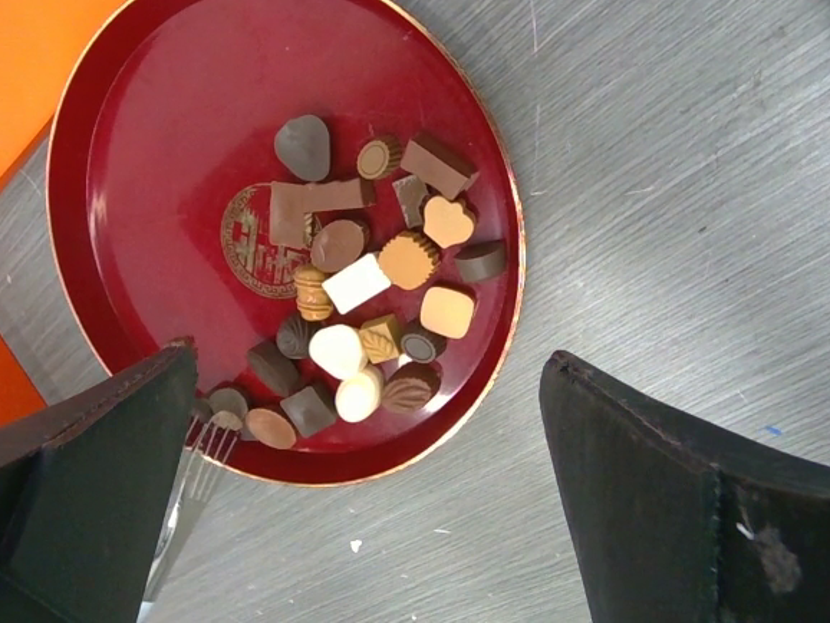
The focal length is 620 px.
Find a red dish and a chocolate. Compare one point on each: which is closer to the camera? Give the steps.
Red dish: at (257, 42), depth: about 34.0 cm
Chocolate: at (443, 170), depth: about 30.4 cm
Depths: 30.4 < 34.0
Closer to the camera: chocolate
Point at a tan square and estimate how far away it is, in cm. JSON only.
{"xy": [379, 329], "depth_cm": 34.5}
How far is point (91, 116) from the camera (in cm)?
38.5
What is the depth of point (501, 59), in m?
0.30
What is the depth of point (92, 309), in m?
0.42
